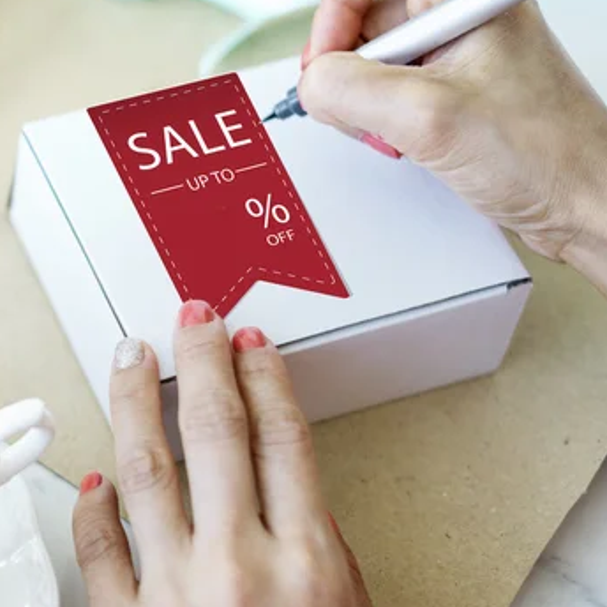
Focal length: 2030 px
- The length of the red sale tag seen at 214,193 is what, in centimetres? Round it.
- At its longest, the red sale tag seen at 214,193 measures roughly 9 cm.
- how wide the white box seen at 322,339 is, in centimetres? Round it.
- The real width of the white box seen at 322,339 is roughly 17 cm.
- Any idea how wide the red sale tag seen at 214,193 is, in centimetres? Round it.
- Measured across, the red sale tag seen at 214,193 comes to 5 cm.
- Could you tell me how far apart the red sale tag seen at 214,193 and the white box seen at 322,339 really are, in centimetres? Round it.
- The direct distance between the red sale tag seen at 214,193 and the white box seen at 322,339 works out to 6 cm.
